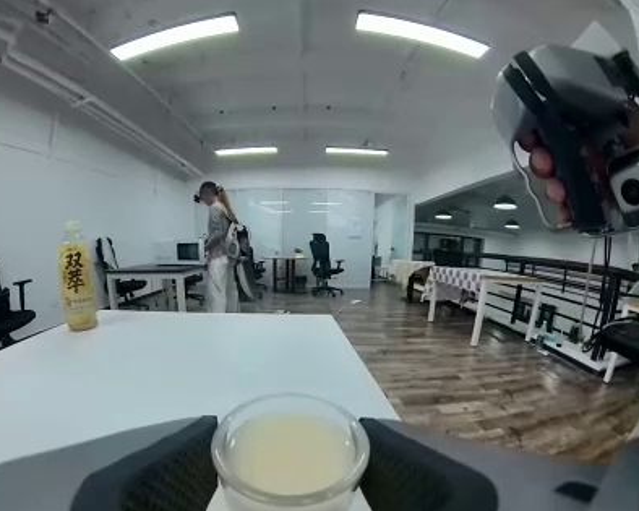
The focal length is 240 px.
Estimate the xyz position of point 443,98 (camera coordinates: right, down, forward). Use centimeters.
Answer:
(216.1, -278.3, 387.7)

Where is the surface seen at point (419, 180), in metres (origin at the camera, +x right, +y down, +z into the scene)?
(2.354, -1.805, 5.738)

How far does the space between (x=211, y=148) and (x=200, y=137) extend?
0.33 m

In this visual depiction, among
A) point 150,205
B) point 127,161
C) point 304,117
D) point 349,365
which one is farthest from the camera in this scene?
point 304,117

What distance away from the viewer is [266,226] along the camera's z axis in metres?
5.60

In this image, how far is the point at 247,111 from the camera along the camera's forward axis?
14.838 feet

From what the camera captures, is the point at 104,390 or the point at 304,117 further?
the point at 304,117

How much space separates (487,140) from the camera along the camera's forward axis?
3.54 meters

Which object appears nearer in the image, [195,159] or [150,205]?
[150,205]

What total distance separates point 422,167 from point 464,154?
1484 mm

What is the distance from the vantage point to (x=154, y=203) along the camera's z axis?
13.506 feet

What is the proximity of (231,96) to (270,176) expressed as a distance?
198.3 centimetres

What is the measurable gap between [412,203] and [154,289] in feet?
19.27

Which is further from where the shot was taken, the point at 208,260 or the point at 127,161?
the point at 127,161

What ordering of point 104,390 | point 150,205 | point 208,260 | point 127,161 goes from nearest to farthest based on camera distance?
point 104,390 < point 208,260 < point 127,161 < point 150,205

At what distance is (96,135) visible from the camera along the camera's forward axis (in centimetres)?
256.8

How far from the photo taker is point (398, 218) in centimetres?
609.3

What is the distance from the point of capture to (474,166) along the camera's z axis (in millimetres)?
3897

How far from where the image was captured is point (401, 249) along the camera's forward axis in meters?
5.95

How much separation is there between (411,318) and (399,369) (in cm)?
153.8

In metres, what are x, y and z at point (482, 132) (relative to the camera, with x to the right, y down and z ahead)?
(2.657, -2.091, 3.616)

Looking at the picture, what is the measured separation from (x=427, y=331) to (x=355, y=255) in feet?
10.90

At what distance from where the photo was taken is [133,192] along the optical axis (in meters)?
3.50
